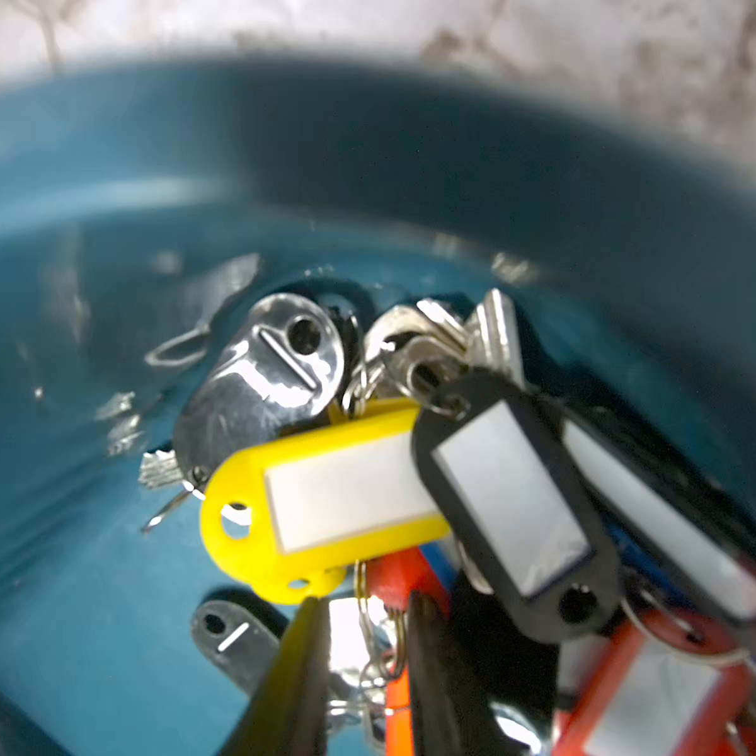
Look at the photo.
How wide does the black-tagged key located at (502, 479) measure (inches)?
0.9 inches
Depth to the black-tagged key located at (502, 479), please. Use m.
0.069 meters
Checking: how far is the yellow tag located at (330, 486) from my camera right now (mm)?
74 millimeters
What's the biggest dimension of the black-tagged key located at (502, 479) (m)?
0.047 meters
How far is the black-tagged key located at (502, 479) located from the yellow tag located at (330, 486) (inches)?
1.1 inches
